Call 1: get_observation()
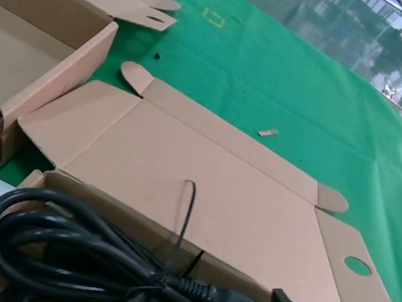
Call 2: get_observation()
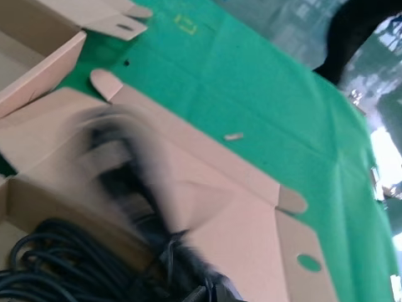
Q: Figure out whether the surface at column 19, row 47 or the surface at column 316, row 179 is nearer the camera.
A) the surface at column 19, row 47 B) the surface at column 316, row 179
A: A
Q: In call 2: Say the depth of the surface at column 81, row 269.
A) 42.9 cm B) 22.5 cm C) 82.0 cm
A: B
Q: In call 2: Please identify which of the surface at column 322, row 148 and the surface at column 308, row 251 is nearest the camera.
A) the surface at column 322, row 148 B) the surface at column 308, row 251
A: B
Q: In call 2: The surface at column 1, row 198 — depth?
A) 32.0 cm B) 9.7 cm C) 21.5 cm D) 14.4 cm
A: C
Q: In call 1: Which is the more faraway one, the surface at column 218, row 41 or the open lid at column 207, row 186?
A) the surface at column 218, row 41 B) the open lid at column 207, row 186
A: A
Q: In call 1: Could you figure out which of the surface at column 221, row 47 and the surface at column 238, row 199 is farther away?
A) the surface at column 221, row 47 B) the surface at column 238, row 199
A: A
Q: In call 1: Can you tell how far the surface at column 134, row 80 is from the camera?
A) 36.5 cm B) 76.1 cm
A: A
